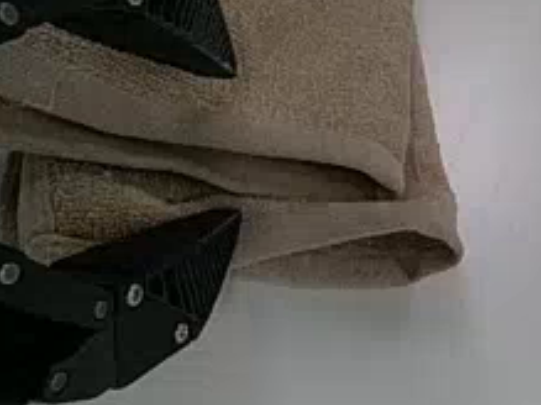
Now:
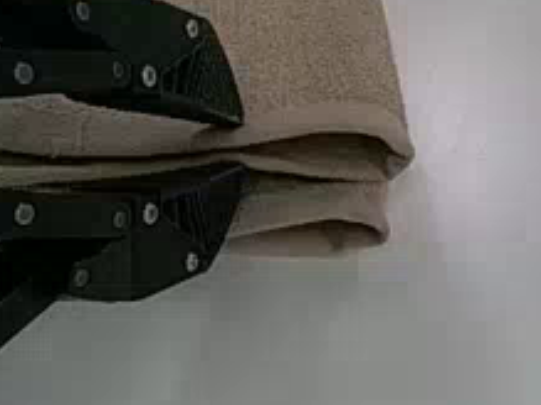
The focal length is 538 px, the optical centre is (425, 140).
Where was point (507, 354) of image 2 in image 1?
out of view
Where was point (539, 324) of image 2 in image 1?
out of view
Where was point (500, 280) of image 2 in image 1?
[512, 390]
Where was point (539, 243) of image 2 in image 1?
out of view
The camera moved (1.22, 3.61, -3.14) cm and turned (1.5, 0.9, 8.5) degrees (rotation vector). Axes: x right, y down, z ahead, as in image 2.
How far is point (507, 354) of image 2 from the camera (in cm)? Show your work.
Same point in image 1: out of view, so can't triangulate
Estimated depth ≈ 22.0 cm
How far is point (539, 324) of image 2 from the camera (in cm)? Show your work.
Same point in image 1: out of view, so can't triangulate
Estimated depth ≈ 23.5 cm
